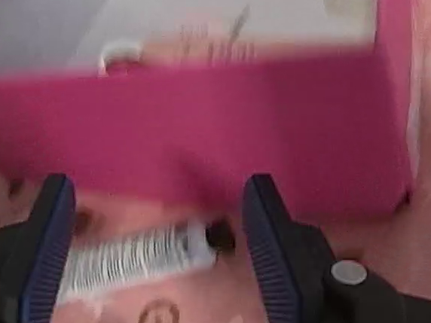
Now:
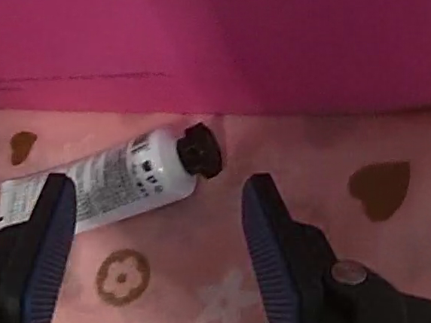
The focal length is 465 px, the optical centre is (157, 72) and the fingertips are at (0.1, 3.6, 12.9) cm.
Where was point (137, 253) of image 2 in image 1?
[170, 302]
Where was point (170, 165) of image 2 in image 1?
[199, 242]
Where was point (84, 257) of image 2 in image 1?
[129, 303]
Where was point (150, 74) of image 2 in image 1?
[182, 171]
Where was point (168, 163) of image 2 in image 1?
[198, 241]
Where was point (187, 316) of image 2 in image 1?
out of view
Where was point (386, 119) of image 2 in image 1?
[349, 222]
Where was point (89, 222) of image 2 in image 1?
[135, 279]
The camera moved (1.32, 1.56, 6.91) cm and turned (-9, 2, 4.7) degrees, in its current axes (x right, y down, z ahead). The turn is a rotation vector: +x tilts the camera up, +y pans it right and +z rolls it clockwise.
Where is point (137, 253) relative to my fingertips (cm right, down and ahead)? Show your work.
Match in image 1: (170, 302)
Lens distortion: too large to triangulate
Depth by eye ≈ 14.7 cm
Right of the camera ≈ -0.7 cm
Down from the camera ≈ 6.0 cm
Offset = (right, down, depth) - fingertips = (-0.7, 6.0, 14.7) - (0.1, 3.6, 12.9) = (-0.8, 2.4, 1.8) cm
Would the fingertips close on that exact spot? no
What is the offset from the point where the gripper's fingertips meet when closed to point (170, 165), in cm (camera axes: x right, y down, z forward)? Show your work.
Match in image 1: (199, 242)
Lens distortion: too large to triangulate
Depth by eye ≈ 13.9 cm
Right of the camera = (x - centre x) × depth / focal length = (170 - 157) × 13.9 / 465 = 0.4 cm
Down from the camera = (y - centre y) × depth / focal length = (165 - 72) × 13.9 / 465 = 2.8 cm
Offset = (right, down, depth) - fingertips = (0.4, 2.8, 13.9) - (0.1, 3.6, 12.9) = (0.3, -0.8, 1.0) cm
Would the fingertips close on that exact spot? maybe
